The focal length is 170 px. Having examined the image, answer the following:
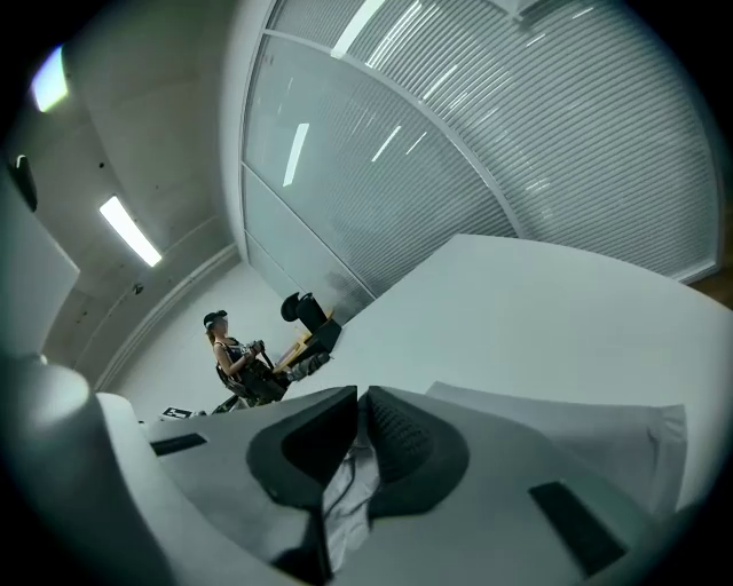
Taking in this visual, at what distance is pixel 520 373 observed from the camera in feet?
0.445

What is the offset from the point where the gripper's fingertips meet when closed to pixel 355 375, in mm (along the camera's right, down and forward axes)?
(-18, 139, 290)

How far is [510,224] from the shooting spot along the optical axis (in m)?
0.559

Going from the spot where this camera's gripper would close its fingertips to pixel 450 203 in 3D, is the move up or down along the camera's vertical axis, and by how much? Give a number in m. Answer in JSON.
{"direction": "up", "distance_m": 0.458}

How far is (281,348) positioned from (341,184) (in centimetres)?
269.9

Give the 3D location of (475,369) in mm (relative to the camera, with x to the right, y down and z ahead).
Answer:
(137, 90, 186)

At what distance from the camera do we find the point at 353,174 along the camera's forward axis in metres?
0.789

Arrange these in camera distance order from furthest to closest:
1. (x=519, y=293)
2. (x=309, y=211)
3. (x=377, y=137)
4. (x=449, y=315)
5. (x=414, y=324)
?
(x=309, y=211) → (x=377, y=137) → (x=414, y=324) → (x=449, y=315) → (x=519, y=293)

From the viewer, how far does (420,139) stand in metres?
0.529

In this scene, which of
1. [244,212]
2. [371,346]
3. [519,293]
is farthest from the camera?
[244,212]

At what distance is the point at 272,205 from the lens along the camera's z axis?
130.4 centimetres

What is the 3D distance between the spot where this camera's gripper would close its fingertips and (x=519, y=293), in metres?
0.268

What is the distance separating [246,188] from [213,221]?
5.219ft

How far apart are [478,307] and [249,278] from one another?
11.037 feet

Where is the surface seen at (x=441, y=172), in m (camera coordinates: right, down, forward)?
(0.307, -0.508, 0.584)

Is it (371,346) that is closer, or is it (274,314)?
(371,346)

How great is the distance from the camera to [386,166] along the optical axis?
2.235ft

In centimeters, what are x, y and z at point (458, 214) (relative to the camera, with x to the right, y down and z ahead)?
(40.5, -36.0, 66.4)

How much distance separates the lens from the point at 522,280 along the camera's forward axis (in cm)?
22.2

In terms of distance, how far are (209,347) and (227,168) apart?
100.97 inches

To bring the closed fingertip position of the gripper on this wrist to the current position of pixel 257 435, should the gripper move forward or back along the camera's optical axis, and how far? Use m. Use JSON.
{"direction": "back", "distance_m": 0.060}

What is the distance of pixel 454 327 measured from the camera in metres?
0.277

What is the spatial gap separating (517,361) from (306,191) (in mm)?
1304

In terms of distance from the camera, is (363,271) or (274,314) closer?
(363,271)

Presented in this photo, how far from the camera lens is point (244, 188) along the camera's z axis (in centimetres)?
134.5

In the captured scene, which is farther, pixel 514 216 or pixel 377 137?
pixel 377 137

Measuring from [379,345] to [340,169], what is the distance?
901 millimetres
